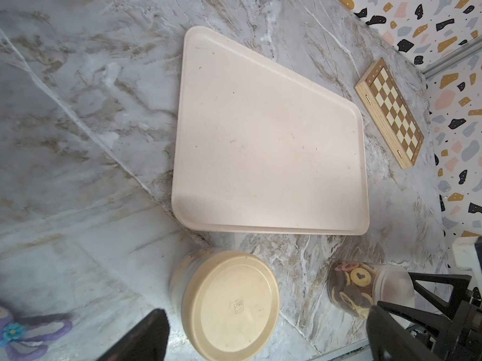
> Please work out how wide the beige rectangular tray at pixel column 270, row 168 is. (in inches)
10.5 inches
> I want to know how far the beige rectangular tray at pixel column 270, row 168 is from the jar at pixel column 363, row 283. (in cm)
21.3 centimetres
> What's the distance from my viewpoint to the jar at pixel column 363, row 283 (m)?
0.313 metres
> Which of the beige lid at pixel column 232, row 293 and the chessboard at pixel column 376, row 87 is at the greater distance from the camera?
the chessboard
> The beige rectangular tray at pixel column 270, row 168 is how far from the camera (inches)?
13.1 inches
